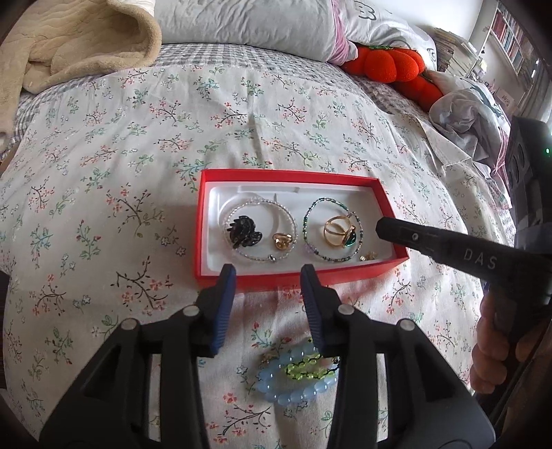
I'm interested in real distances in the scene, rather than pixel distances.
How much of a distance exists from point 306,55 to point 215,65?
361 millimetres

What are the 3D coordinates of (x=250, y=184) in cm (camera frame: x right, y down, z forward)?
(-1.4, -2.9, 18.6)

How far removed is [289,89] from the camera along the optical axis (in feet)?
1.121

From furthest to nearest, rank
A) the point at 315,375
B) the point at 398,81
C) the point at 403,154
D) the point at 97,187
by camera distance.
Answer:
the point at 398,81 > the point at 403,154 > the point at 97,187 > the point at 315,375

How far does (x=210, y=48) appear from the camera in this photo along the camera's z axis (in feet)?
1.393

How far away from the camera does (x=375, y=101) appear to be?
1.689ft

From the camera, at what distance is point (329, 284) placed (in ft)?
0.612

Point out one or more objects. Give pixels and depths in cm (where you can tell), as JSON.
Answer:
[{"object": "clear bead bracelet", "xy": [259, 228]}, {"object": "blue bead bracelet", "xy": [297, 390]}, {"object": "red box", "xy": [383, 198], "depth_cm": 19.2}, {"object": "small gold earring", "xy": [282, 241], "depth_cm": 17.0}, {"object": "green bead bracelet", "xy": [304, 370]}]

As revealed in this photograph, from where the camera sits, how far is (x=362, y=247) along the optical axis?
0.580 ft

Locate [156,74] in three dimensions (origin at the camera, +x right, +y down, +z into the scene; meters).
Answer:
(-0.202, -0.262, 0.283)

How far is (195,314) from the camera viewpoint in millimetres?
73

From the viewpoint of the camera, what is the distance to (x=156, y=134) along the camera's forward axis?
10.64 inches

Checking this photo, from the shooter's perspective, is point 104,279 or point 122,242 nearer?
point 104,279

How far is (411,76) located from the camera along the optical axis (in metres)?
0.496

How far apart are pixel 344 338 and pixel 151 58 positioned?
488 millimetres

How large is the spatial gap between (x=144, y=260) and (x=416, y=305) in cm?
30.2

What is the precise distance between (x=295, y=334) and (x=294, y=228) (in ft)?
0.301

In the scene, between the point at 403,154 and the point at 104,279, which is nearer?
the point at 104,279
